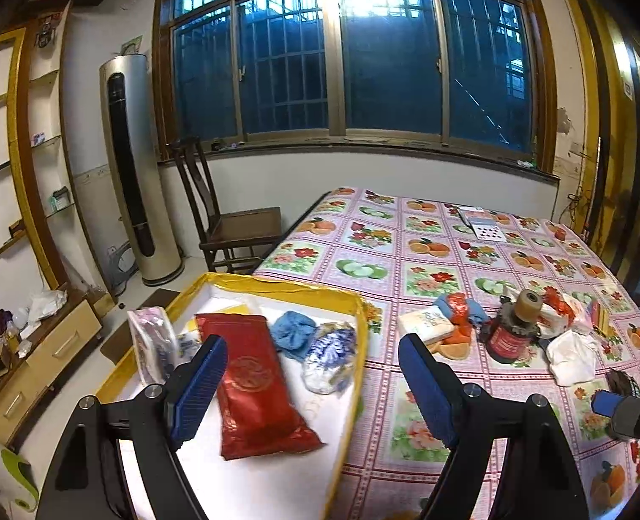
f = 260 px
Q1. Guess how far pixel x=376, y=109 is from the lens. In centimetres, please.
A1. approx. 131.2 cm

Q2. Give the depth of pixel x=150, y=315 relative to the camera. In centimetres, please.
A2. approx. 18.8 cm

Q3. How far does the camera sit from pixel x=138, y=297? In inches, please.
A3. approx. 62.3 in

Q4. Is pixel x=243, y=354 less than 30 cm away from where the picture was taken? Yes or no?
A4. yes

